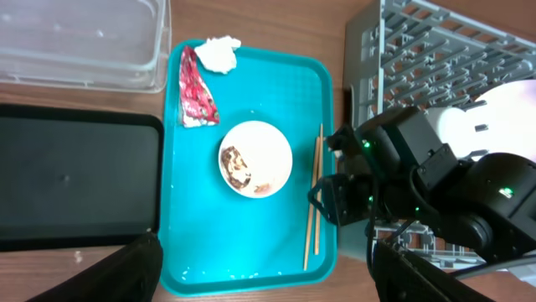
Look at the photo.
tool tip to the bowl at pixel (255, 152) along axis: 13.5 inches
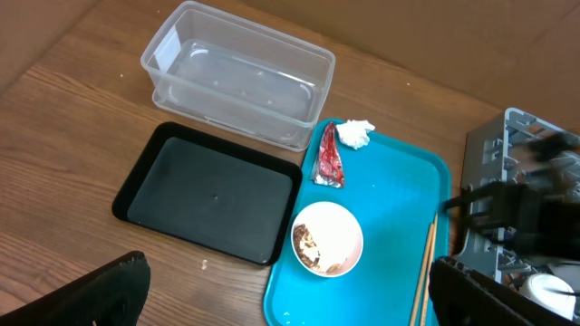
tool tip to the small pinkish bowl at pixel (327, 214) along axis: 13.8 inches
